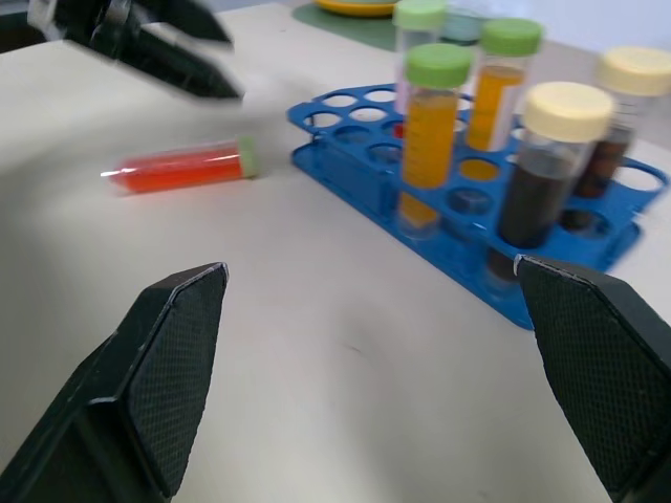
For the point at 493,42 versus the point at 287,181, the deeper object is the point at 287,181.
Measured point to point, the red tube near 179,167 and the point at 287,181 are 3 inches apart.
From the camera's viewpoint, the farther of the point at 437,137 and the red tube near 179,167 is the red tube near 179,167.
The 3D distance between the point at 542,111 and the point at 633,228 comes to 6 inches.
